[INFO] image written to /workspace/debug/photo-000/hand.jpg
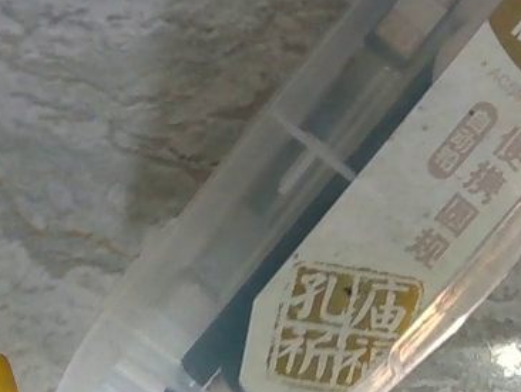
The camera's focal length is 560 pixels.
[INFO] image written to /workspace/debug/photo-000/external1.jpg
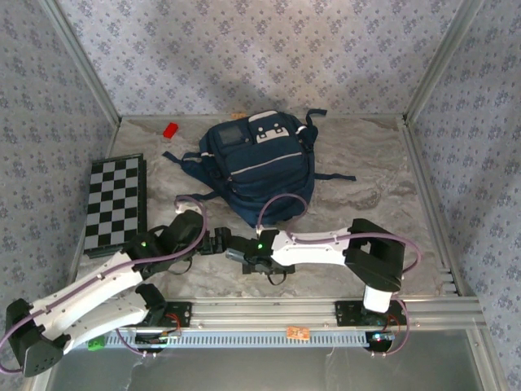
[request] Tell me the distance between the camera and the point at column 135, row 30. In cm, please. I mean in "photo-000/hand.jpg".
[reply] 9.5 centimeters
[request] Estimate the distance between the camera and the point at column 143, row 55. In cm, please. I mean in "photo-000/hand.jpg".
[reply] 9.6 centimeters
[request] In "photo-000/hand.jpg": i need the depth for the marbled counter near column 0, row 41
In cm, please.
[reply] 9.5 centimeters
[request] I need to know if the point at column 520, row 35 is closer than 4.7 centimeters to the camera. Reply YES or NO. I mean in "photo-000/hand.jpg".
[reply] NO
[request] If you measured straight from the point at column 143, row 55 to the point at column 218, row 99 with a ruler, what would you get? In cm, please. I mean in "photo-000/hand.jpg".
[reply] 1.5 centimeters
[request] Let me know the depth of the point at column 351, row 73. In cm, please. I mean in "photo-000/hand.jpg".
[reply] 8.7 centimeters
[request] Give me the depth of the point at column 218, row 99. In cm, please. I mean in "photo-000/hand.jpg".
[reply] 9.7 centimeters
